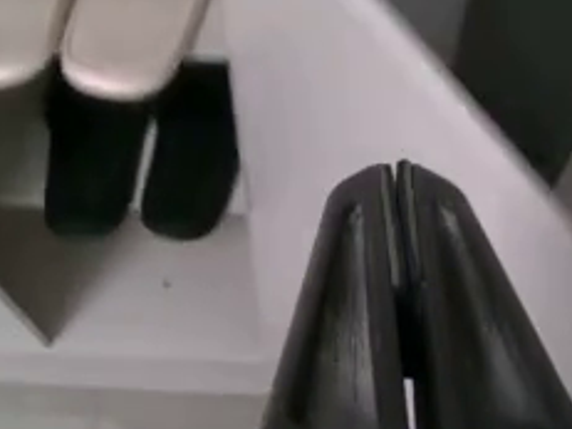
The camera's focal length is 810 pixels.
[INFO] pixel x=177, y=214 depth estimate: 76.6 cm
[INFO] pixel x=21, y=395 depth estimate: 116.2 cm
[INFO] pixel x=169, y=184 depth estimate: 75.8 cm
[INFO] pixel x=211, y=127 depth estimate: 74.9 cm
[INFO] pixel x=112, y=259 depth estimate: 105.3 cm
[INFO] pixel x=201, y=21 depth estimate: 57.3 cm
